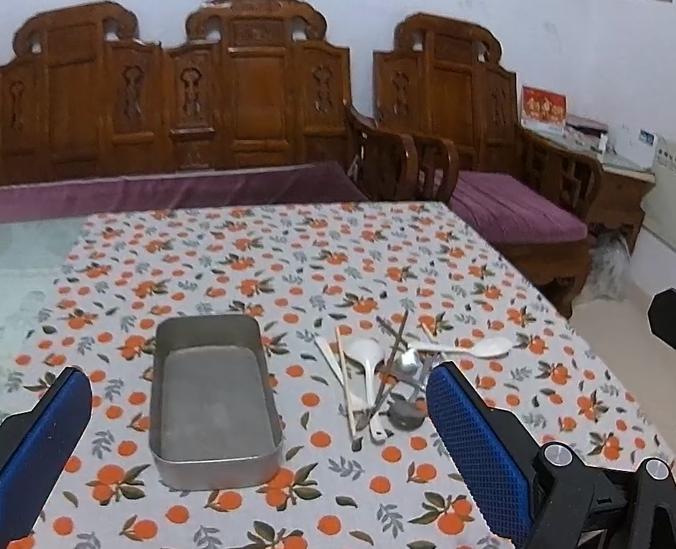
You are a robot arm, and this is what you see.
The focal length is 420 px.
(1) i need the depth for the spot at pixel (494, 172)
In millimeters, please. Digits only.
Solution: 1721
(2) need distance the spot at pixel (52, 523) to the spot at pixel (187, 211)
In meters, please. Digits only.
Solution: 0.701
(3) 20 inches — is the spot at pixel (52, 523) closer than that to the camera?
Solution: Yep
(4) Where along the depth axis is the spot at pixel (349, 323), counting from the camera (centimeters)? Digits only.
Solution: 59.0
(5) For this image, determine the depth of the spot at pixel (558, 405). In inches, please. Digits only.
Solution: 19.0
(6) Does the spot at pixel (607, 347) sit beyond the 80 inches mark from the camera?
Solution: Nope
